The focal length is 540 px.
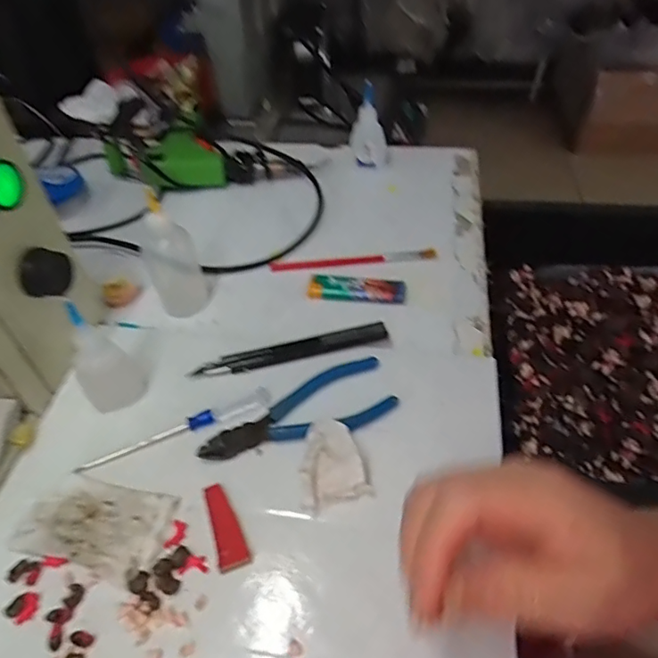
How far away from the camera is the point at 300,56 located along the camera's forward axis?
27.62 inches

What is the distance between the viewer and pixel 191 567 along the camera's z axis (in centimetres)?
29.1

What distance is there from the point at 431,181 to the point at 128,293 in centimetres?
31.4

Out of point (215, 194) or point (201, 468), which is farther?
point (215, 194)

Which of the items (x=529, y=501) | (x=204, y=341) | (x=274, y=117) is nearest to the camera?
(x=529, y=501)

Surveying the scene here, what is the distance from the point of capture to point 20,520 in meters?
0.31

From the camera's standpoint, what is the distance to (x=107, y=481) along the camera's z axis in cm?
32.6

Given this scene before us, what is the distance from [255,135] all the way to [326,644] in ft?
1.97

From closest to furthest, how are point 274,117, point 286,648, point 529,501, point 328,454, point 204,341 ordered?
point 529,501
point 286,648
point 328,454
point 204,341
point 274,117

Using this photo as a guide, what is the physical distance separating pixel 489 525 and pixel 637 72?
1873mm

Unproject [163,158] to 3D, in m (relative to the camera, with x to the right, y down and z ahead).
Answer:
(-0.165, -0.170, 0.534)

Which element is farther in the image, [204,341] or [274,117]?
[274,117]

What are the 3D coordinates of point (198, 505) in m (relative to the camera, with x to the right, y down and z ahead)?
(-0.076, 0.103, 0.314)

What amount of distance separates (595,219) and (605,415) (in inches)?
9.87

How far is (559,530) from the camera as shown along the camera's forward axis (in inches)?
7.95

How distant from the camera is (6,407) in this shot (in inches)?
13.37

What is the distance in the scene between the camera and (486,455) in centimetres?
32.6

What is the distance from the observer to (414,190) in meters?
0.54

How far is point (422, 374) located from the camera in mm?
379

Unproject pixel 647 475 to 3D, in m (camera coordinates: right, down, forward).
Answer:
(0.303, 0.139, 0.510)

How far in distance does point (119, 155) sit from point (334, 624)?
49.7 cm

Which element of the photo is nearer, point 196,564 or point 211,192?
point 196,564

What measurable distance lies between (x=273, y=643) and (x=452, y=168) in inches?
18.23
